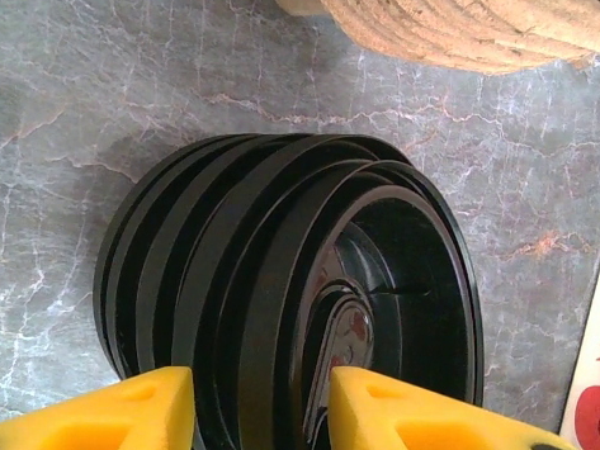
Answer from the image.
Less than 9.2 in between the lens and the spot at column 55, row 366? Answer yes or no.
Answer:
yes
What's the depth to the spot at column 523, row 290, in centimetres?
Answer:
roughly 28.3 cm
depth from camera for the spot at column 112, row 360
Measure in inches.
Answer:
roughly 5.2 in
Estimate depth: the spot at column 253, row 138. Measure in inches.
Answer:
roughly 4.9 in
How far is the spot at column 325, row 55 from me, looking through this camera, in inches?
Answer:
roughly 7.2 in
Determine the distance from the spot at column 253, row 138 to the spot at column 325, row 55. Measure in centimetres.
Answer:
roughly 7.3 cm
